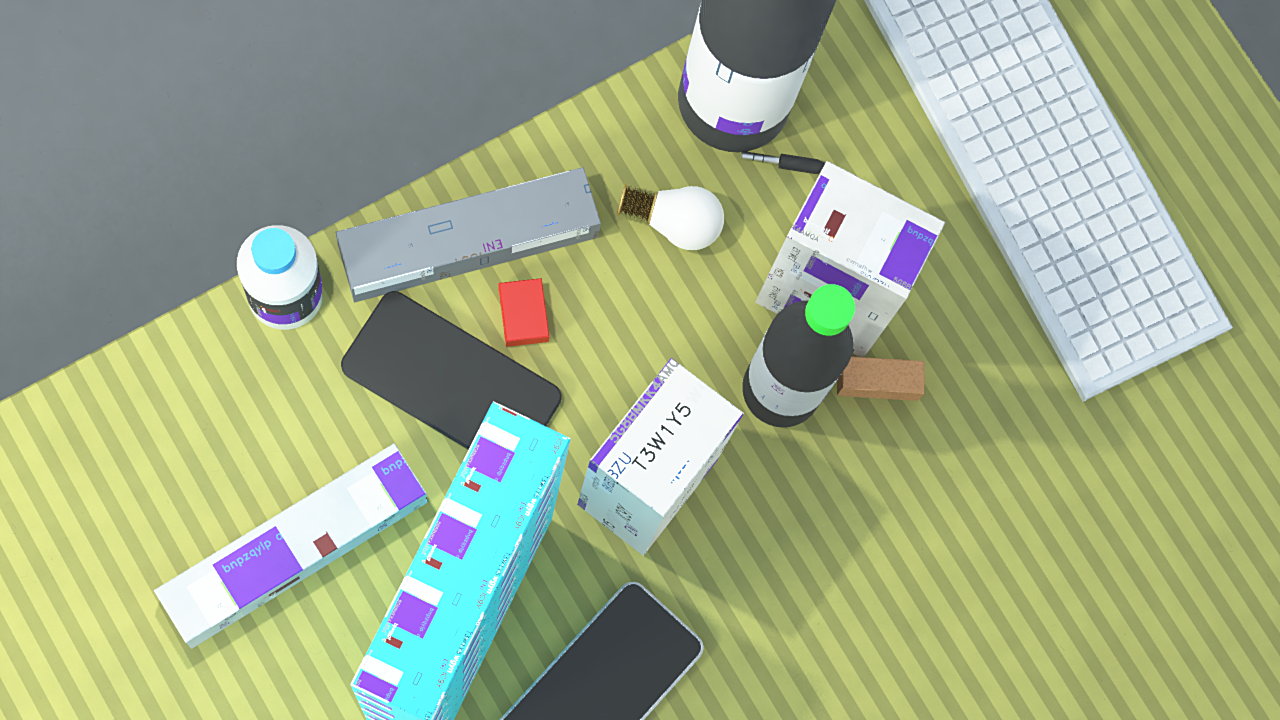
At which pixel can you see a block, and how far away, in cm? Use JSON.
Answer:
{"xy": [523, 312], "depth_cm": 164.7}

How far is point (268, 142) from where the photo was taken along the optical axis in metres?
2.412

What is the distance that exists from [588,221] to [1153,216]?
1.432 feet

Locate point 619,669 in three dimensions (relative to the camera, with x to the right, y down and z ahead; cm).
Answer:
(-1.5, 22.2, 159.8)

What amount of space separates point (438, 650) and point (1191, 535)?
637 mm

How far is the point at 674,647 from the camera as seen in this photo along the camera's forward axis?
1.605 m

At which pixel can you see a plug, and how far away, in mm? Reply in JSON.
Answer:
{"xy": [787, 162], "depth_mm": 1699}

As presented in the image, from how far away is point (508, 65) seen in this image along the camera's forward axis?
245.5 centimetres

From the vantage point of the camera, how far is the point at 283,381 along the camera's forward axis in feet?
5.374

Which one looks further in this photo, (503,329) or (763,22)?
(503,329)

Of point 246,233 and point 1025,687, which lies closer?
point 1025,687

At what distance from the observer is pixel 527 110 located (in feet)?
8.018

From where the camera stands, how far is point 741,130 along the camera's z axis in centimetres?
166.2

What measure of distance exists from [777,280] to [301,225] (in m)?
0.913

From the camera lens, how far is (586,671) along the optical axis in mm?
1596

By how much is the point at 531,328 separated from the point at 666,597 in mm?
221

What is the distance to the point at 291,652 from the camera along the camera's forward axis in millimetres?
1591

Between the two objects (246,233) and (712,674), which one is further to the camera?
(246,233)

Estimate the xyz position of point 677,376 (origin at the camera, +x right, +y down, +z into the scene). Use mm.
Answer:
(25, 11, 1491)
